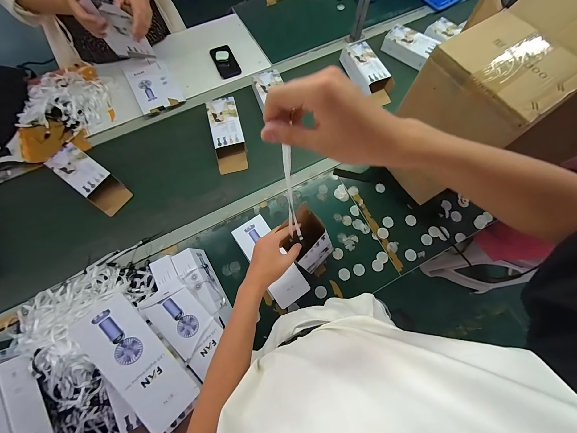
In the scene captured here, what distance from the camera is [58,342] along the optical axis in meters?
0.54

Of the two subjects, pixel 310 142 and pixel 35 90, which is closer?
pixel 310 142

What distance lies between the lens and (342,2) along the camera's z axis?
103.2 centimetres

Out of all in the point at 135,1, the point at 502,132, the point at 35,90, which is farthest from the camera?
the point at 35,90

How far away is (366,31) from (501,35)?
0.65 meters

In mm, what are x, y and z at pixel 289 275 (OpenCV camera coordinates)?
(4, 157, 660)

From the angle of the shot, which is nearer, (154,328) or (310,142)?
(310,142)

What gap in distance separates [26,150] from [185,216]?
57.3 cm

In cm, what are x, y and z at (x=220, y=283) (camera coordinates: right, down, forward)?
(-19.4, 18.9, 69.9)

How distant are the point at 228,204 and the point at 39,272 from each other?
24.59 inches

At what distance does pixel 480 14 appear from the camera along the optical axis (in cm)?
55.9

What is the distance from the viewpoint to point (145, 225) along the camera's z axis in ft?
2.46

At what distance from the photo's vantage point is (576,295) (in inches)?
7.81

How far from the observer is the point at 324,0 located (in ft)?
3.40

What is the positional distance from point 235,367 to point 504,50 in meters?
0.70

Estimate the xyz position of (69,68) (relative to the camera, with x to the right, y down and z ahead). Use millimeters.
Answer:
(-800, -538, 899)

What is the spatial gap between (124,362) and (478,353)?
21.53 inches

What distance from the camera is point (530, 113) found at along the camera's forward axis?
1.304 ft

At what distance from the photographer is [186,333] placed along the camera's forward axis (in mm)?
534

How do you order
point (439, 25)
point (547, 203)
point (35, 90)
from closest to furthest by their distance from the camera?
point (547, 203) → point (35, 90) → point (439, 25)

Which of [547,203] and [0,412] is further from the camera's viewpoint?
[0,412]

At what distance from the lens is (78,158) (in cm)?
74.5

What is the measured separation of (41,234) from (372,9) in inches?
59.59
